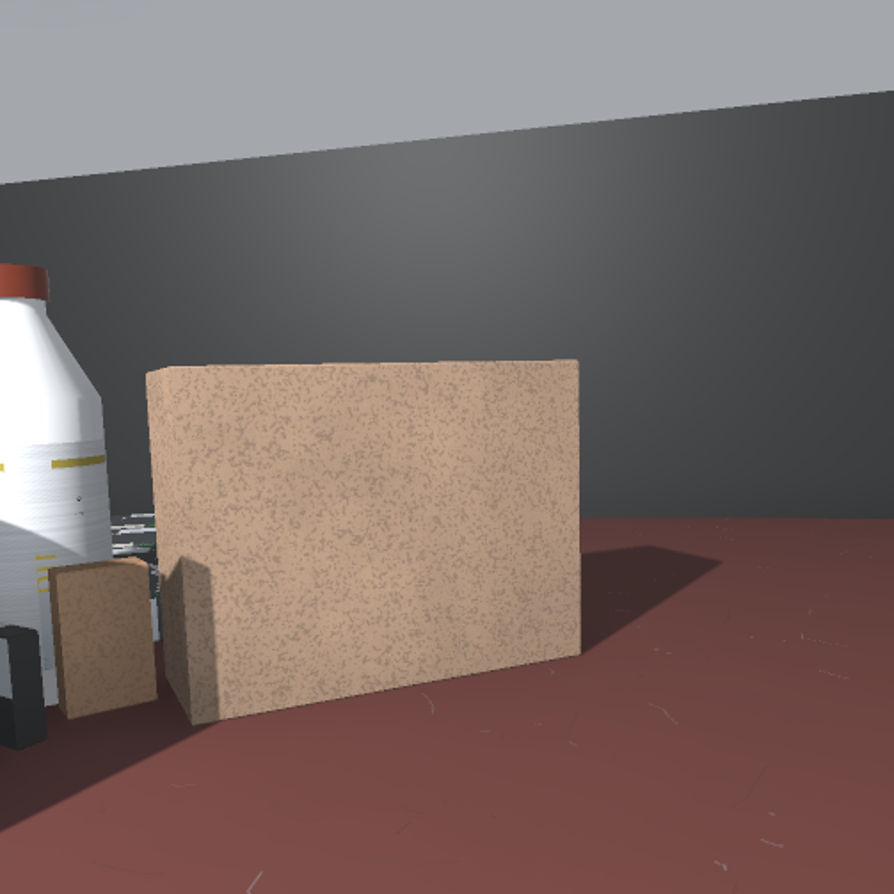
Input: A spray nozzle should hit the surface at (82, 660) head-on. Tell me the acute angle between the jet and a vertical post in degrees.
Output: 90°
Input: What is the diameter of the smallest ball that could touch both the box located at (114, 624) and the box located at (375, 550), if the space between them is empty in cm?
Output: 0.8 centimetres
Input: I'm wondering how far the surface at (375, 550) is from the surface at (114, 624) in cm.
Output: 10.8 centimetres
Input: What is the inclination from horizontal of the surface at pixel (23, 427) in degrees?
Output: 90°
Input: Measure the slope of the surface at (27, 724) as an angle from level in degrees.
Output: 90°
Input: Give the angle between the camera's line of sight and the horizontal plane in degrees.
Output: 4°
